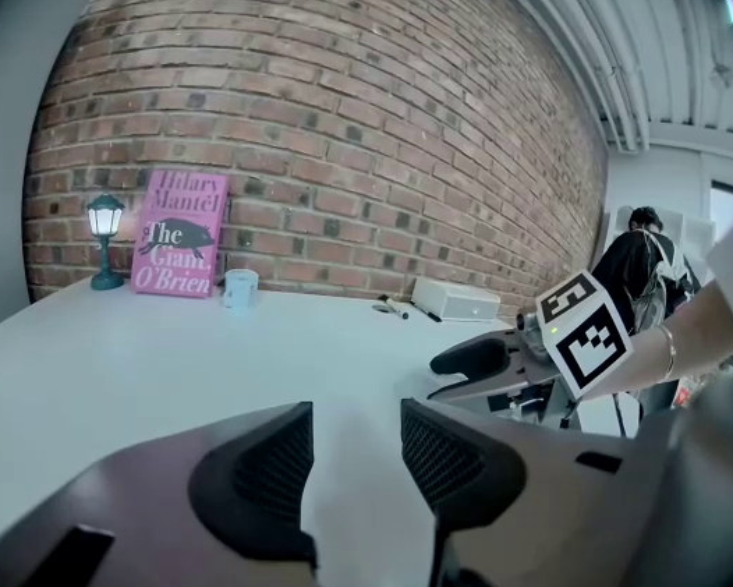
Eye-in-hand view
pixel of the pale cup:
x=238, y=289
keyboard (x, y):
no keyboard in this image
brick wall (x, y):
x=330, y=116
